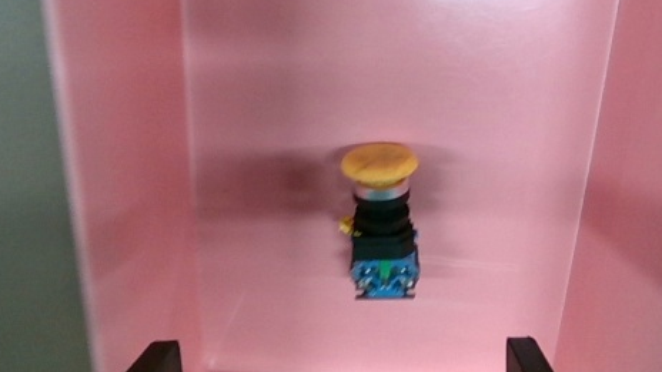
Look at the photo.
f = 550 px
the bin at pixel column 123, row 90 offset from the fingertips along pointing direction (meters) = 0.088
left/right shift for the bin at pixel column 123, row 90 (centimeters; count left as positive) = 10.2
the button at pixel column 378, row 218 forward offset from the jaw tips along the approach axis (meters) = 0.124
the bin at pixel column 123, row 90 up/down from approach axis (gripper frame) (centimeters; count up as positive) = 7.6
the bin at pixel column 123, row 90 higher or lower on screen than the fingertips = higher
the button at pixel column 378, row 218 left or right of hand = right
